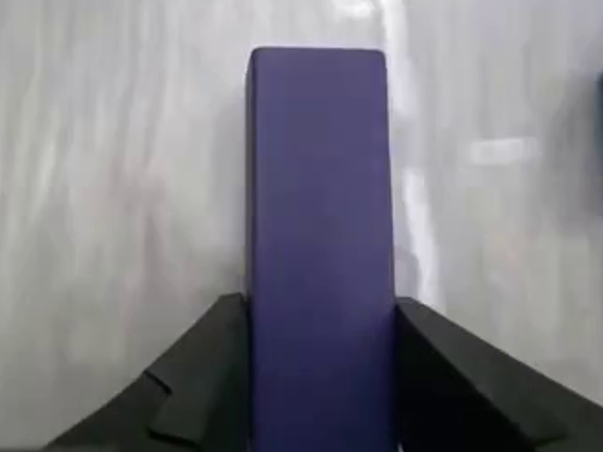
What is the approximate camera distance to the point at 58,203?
0.355 ft

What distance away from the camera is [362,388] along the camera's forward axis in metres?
0.097

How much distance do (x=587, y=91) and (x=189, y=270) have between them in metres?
0.080

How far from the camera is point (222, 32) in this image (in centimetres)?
11.3

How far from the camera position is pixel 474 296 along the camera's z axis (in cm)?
10.8

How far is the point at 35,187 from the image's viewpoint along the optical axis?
0.109 metres

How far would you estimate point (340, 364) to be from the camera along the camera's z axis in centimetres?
9.7

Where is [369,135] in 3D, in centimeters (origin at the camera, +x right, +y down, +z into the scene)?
(1.1, -1.5, 10.3)

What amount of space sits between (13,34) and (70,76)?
0.049 ft

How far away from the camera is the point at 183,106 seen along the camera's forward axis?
0.111 metres

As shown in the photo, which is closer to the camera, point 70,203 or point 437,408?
point 437,408

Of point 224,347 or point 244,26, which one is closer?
point 224,347

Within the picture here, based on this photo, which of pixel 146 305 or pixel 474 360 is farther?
pixel 146 305

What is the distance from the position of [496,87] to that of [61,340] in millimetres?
92

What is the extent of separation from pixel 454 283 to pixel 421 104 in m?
0.033

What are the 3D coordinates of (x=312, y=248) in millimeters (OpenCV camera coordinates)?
(2, 4, 100)

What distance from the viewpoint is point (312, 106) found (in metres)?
0.103

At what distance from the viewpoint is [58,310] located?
4.16 inches

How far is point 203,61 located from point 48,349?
0.060 metres

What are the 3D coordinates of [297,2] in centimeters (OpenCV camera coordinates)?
(-0.1, -4.3, 11.5)

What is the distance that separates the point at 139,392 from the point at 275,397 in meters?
0.031
